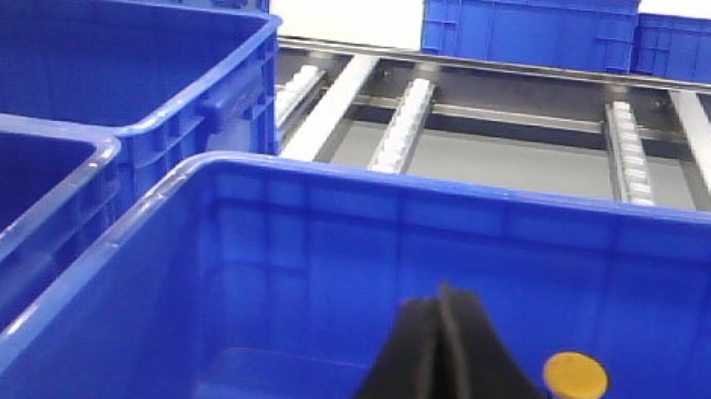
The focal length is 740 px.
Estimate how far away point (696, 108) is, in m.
1.028
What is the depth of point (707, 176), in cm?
85.1
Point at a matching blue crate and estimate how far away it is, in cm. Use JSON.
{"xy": [223, 322], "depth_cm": 53.3}
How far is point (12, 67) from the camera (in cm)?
85.0
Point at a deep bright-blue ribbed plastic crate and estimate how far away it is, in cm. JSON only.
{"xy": [31, 186], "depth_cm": 51.4}
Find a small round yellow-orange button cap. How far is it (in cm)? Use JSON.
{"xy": [575, 377], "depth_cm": 44.2}
